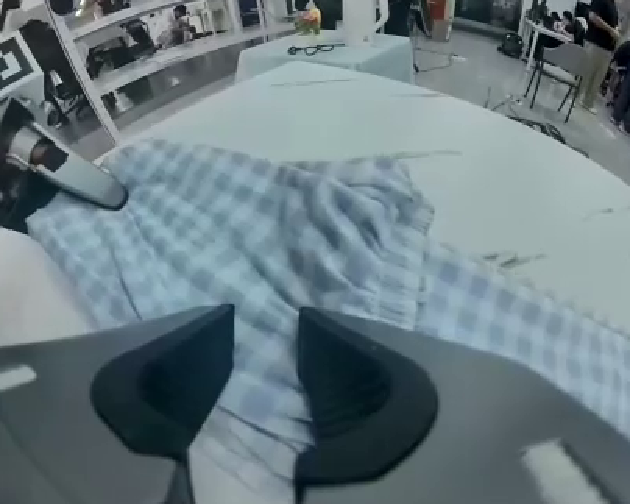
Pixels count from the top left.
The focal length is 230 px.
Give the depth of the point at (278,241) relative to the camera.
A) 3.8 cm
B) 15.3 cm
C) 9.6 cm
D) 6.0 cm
B) 15.3 cm
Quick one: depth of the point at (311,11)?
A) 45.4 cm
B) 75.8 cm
B) 75.8 cm
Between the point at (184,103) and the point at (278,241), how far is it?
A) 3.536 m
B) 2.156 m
B) 2.156 m
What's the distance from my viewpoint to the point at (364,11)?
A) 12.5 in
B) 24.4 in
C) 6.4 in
B) 24.4 in
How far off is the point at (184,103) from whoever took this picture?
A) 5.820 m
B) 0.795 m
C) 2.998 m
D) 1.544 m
D) 1.544 m
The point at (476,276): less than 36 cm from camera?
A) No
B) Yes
B) Yes
